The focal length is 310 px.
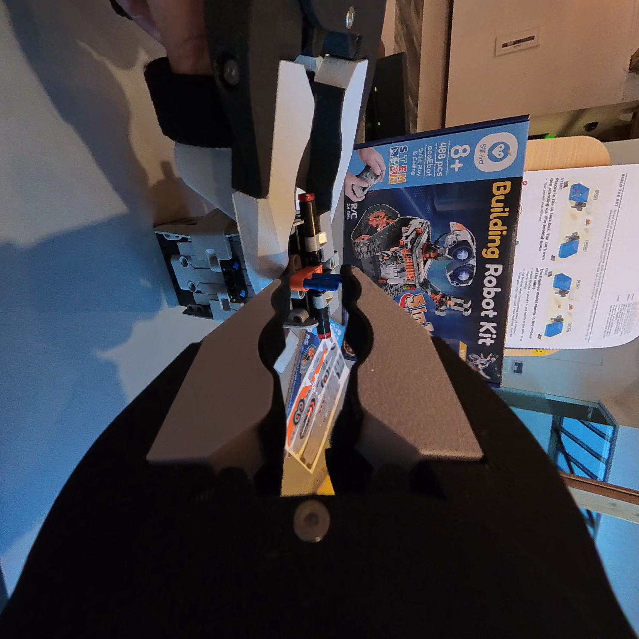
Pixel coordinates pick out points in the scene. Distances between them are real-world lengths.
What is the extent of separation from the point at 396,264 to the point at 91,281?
36.1 cm

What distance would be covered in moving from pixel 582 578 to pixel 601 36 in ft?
25.486

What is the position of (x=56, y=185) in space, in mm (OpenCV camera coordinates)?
(-127, -66, 146)

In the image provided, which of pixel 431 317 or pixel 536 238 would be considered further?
pixel 536 238

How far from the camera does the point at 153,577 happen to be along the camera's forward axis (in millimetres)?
46

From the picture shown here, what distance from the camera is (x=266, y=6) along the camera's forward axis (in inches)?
2.87

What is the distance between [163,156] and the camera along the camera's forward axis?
0.192 m

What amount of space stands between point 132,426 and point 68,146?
0.515ft

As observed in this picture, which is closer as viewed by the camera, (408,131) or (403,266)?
(403,266)

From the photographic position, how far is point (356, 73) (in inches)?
5.01

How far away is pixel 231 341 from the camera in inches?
3.73

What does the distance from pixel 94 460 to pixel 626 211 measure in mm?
656

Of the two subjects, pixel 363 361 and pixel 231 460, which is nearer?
pixel 231 460

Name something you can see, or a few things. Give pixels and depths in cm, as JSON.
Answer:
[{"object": "model", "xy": [202, 266], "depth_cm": 17.5}]

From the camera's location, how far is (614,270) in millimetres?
482

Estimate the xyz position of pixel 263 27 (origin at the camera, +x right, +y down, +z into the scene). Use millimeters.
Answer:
(-14, -75, 75)

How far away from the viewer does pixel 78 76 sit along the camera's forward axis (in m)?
0.147

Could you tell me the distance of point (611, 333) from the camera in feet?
1.698
